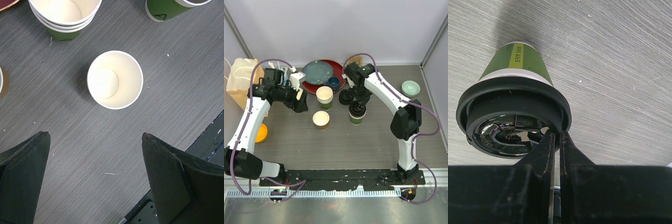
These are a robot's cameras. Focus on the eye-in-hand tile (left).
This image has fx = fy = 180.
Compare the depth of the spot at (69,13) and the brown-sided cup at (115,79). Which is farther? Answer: the brown-sided cup at (115,79)
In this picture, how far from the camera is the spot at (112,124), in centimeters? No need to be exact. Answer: approximately 38 cm
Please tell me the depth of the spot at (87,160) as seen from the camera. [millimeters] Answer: approximately 373 mm
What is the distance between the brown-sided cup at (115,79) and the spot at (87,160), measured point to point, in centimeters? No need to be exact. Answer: approximately 17 cm
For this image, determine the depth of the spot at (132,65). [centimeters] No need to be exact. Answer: approximately 29 cm
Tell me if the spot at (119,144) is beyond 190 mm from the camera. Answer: yes
